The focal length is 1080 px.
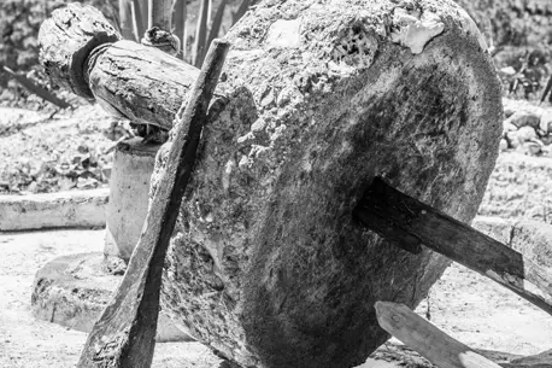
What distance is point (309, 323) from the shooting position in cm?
326

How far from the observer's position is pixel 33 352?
141 inches

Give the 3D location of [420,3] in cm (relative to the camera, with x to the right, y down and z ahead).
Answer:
(41, -52, 308)

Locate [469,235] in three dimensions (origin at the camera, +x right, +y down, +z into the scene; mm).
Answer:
(552, 148, 3102)

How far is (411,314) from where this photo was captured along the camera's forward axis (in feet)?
9.94

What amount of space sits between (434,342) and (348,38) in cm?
85

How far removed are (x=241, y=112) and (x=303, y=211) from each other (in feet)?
1.19

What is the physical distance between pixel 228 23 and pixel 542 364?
1226 cm

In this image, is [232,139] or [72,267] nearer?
[232,139]

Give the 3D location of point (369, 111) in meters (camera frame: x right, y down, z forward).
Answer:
(0.27, -0.21, 3.09)

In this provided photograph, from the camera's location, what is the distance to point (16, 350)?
11.8 ft

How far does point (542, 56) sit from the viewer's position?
13.0m

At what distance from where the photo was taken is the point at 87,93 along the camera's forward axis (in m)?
3.96

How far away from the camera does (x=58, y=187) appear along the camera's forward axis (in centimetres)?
645

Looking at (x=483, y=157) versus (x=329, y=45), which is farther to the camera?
(x=483, y=157)

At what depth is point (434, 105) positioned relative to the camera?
334 cm

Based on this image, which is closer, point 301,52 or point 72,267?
point 301,52

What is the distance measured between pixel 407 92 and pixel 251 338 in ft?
2.82

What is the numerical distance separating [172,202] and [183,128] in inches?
7.9

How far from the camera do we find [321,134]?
2917 mm

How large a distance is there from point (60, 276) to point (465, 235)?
1672 mm
